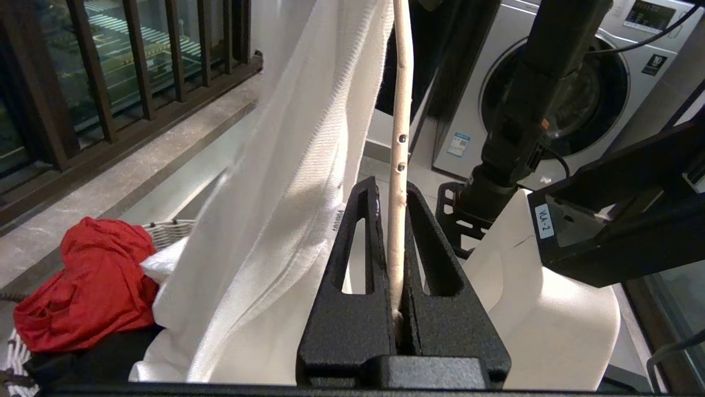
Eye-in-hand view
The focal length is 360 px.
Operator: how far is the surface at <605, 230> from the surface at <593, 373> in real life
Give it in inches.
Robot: The surface at <593, 373> and the surface at <605, 230> sit about 4.4 in from each other.
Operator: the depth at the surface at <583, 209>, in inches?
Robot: The z-distance from the camera to the surface at <583, 209> is 11.9 in.
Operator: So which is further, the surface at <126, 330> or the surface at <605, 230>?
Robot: Comparing the surface at <605, 230> and the surface at <126, 330>, the more distant object is the surface at <126, 330>.
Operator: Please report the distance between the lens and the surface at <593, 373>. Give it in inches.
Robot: Measured from the camera, the surface at <593, 373> is 10.4 in away.
